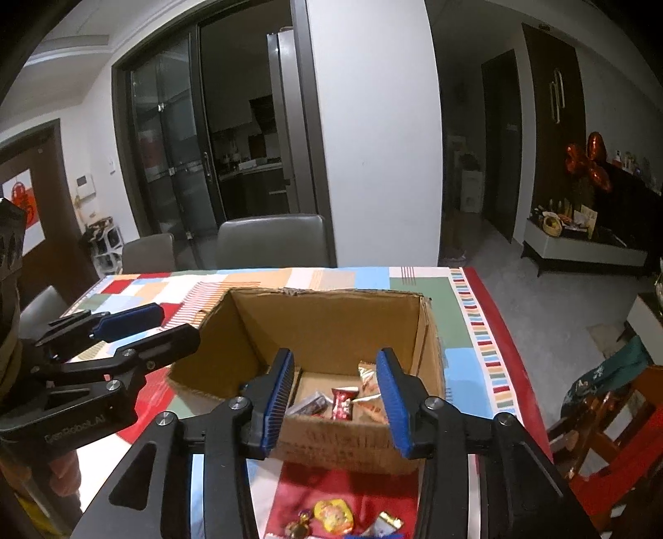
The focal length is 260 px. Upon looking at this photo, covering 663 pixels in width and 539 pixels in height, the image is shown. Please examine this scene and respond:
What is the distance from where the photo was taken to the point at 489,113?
215.3cm

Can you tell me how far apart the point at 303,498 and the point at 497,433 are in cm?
25.0

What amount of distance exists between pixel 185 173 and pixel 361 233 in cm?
123.9

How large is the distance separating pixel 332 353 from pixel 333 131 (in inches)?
44.38

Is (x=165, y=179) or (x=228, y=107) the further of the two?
(x=228, y=107)

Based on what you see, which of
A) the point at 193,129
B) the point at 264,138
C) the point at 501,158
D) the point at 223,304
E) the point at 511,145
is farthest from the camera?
the point at 264,138

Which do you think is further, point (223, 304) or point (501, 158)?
point (501, 158)

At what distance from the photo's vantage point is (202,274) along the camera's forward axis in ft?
2.22

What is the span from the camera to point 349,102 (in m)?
0.98

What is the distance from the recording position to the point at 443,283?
1.696 feet

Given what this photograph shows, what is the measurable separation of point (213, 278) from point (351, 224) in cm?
87.6

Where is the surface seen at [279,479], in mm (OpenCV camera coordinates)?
(-64, 222, 226)

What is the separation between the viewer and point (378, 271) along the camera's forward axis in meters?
0.59

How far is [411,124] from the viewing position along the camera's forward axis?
999mm

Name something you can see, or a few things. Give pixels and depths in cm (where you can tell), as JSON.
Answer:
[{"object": "red packet", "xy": [343, 404], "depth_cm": 28.9}, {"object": "open cardboard box", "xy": [331, 319], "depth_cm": 28.7}, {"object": "red chair", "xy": [613, 435]}]

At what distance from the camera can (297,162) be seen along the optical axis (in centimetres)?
136.9

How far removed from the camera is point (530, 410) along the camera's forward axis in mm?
240

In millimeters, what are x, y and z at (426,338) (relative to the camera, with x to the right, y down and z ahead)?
(89, 52, 236)
